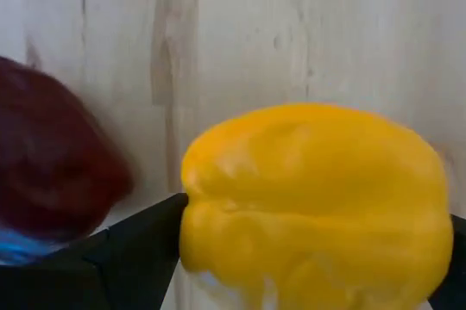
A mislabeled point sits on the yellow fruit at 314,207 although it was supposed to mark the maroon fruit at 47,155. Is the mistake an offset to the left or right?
right
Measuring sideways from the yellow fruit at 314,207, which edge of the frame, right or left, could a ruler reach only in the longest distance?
left
